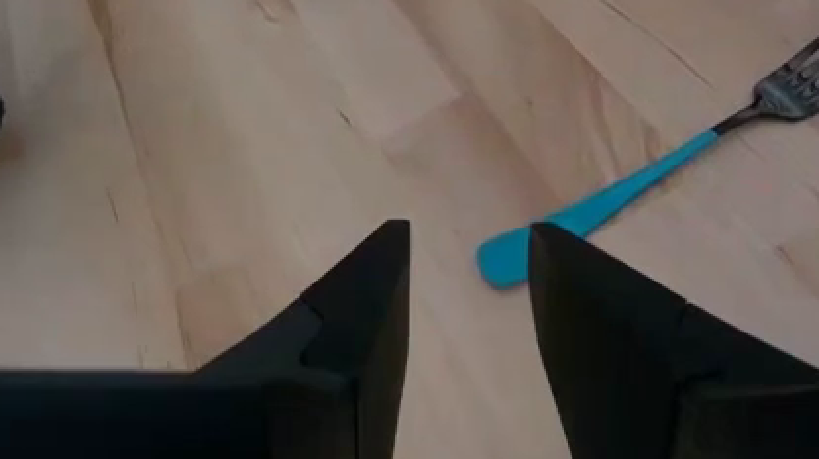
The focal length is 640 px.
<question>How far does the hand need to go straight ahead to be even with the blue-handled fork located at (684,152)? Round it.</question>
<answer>5 in</answer>
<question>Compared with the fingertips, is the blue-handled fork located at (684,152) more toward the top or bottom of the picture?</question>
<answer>top</answer>
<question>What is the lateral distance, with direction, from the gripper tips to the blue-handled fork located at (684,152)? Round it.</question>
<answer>right: 3 in</answer>
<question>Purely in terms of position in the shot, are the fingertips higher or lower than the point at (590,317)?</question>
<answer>higher</answer>
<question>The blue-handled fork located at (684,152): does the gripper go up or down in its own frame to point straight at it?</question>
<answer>down</answer>
